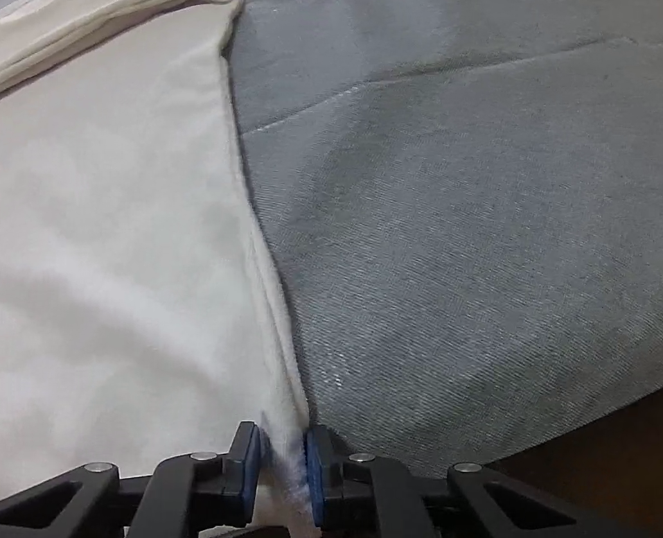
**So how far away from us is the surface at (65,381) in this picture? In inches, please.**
7.2 in

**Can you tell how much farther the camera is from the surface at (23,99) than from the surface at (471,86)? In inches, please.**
2.2 in

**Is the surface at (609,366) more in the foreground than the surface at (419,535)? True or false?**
False

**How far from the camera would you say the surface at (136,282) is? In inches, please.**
7.8 in

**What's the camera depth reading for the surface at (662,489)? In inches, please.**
5.7 in

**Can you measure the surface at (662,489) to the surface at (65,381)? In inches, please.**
10.1 in

